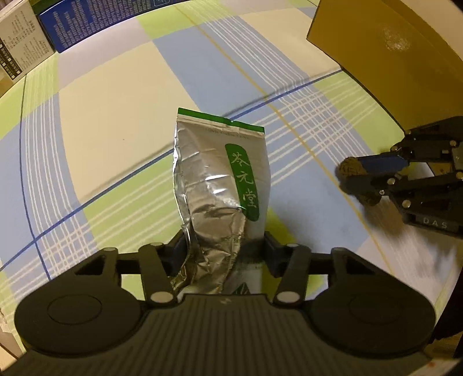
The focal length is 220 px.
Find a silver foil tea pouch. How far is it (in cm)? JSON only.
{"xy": [220, 159], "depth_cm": 14.5}
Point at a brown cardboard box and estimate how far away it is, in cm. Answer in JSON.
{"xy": [357, 39], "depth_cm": 19.9}
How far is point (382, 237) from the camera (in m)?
0.174
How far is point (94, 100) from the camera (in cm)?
19.9
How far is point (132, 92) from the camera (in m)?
0.205
